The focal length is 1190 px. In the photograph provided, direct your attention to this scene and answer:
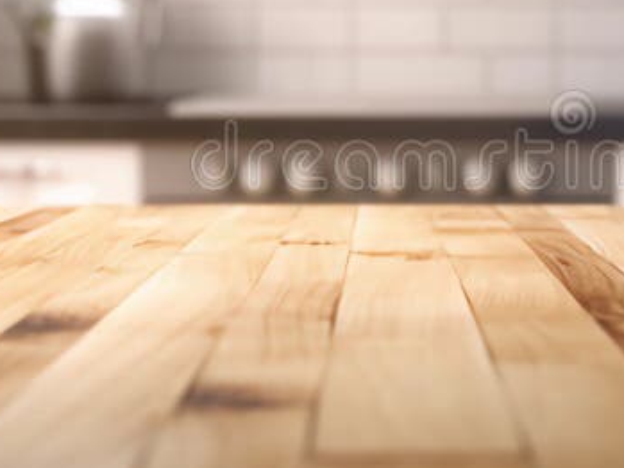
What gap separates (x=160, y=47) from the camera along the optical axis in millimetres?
2727

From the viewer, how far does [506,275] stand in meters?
0.65

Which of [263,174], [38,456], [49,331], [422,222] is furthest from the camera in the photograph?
[263,174]

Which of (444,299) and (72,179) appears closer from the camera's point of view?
(444,299)

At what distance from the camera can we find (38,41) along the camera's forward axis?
7.88 ft

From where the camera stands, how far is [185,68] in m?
2.73

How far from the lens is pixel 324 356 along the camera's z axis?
466mm

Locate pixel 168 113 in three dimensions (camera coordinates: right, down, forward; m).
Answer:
(-0.25, -0.21, 2.09)

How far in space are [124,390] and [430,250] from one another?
1.18 ft

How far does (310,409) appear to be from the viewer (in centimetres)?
39

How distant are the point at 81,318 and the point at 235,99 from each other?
202cm

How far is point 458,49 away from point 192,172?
805 mm

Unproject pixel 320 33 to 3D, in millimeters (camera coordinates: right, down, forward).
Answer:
(19, -453, 2675)

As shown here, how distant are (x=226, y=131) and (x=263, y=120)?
7 centimetres

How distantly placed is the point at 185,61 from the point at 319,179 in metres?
0.78

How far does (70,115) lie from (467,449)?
1.85 meters

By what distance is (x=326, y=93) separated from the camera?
8.74 ft

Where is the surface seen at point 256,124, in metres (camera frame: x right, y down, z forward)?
(-0.09, -0.19, 2.05)

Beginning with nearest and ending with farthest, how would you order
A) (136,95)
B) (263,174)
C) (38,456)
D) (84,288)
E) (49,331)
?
1. (38,456)
2. (49,331)
3. (84,288)
4. (263,174)
5. (136,95)

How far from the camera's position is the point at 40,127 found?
211cm

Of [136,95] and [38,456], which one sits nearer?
[38,456]

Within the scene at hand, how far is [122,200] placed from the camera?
6.93 feet
